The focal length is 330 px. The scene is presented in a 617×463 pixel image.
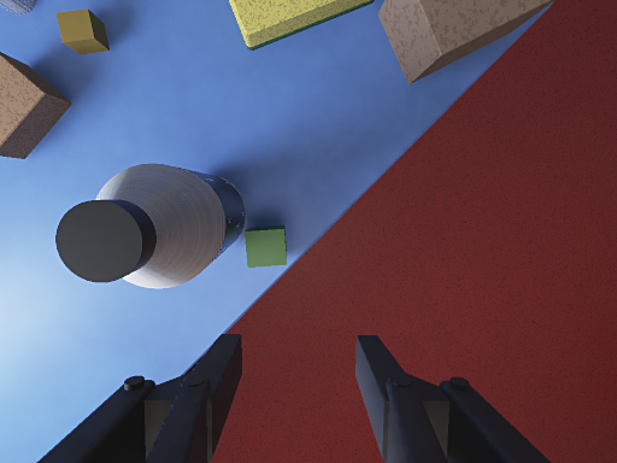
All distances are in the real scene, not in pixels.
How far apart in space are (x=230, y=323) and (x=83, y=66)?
9.60 inches

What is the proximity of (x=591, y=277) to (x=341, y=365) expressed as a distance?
1059 millimetres

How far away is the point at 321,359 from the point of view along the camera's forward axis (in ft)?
4.303

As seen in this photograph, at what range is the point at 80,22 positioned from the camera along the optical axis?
24.5cm

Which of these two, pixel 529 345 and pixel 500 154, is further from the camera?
pixel 529 345

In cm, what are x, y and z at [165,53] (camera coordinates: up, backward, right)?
(14.4, -27.1, -11.6)

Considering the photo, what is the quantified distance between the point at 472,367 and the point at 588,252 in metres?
0.644

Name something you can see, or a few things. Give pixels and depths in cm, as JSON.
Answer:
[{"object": "box", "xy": [448, 29], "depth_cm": 22.2}, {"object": "block", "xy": [265, 246], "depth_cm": 26.2}, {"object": "bottle", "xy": [130, 234], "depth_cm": 12.0}]

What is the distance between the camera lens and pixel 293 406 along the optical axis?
132.7 centimetres

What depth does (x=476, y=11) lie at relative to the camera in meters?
0.222

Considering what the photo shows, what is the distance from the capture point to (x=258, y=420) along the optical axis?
1.325m

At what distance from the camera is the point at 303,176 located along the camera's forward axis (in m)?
0.289

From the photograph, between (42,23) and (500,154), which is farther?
(500,154)

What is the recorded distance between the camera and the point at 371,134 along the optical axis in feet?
0.947

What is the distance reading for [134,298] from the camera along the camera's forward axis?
29.3cm

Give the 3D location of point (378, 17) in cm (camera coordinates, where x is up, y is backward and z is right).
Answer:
(17.8, -27.8, 5.9)

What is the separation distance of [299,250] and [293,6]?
0.188 m
